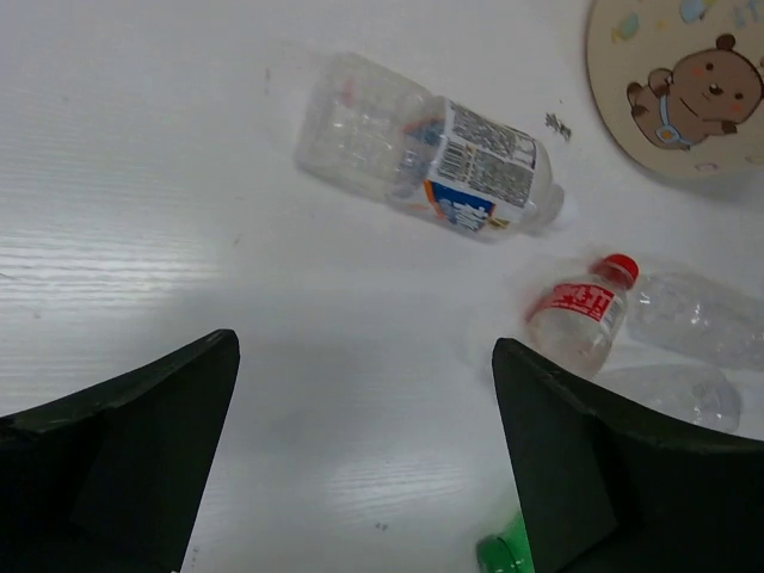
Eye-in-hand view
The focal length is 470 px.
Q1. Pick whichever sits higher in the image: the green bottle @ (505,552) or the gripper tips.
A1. the gripper tips

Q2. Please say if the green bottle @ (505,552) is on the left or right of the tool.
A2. right

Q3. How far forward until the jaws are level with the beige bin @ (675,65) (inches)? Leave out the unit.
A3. 10.0

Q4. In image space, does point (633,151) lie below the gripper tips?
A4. no

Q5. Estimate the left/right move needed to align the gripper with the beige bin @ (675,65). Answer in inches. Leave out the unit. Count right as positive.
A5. +8.3

